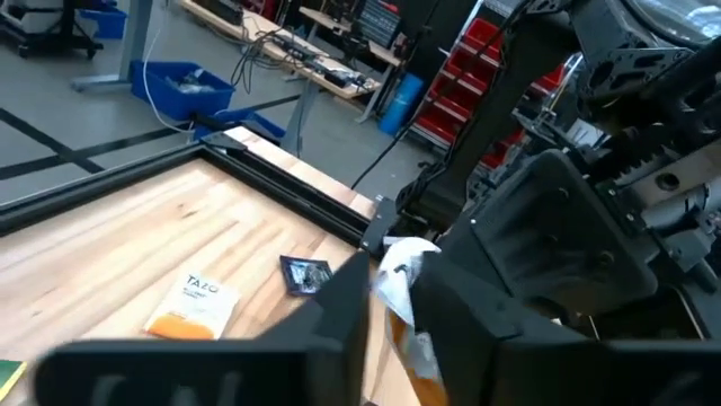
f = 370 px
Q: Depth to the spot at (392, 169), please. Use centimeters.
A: I'd say 328.0 cm.
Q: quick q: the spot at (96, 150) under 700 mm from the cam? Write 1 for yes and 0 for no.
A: 0
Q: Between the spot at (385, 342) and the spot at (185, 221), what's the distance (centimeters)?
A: About 29.9 cm.
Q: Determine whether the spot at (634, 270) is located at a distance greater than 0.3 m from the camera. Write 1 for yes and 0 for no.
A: 0
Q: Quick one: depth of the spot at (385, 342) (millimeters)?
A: It's about 458 mm away.
